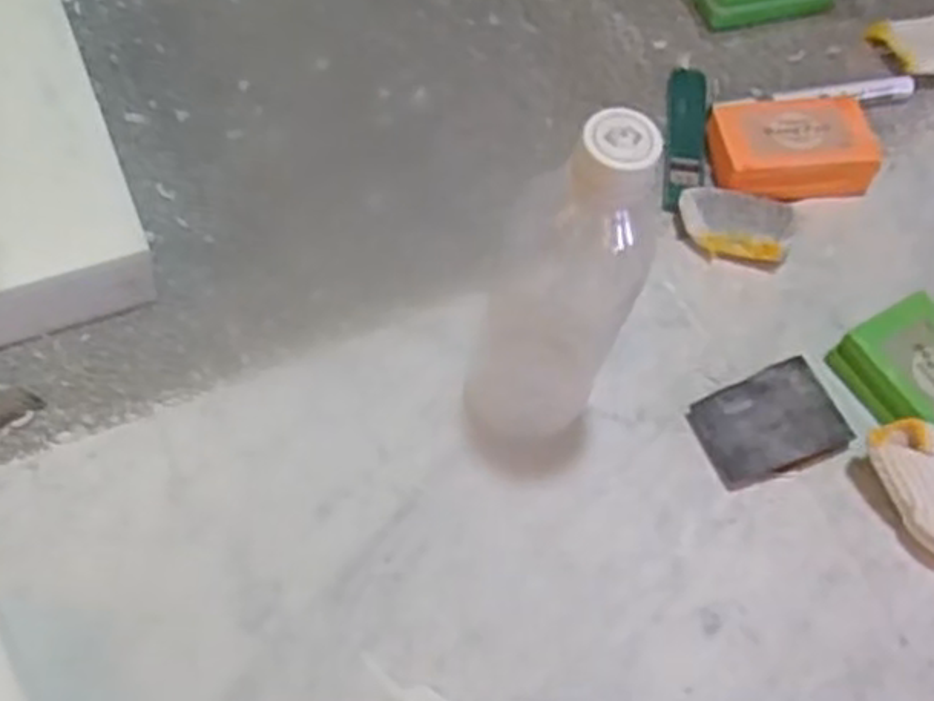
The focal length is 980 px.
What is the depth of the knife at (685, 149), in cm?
63.7
